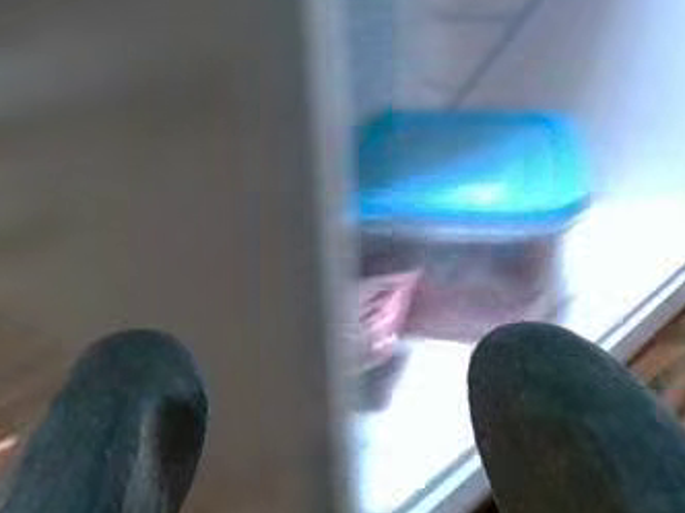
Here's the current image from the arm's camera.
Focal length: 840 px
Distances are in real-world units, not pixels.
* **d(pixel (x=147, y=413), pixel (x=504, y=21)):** 53.0cm
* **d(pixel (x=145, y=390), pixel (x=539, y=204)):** 33.6cm
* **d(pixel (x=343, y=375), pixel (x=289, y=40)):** 10.0cm
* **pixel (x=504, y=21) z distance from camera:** 56.5cm
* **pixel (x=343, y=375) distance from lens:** 25.2cm
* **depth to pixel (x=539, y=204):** 39.6cm
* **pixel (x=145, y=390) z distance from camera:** 8.0cm
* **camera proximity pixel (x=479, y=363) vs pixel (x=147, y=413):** Pixel (x=147, y=413)
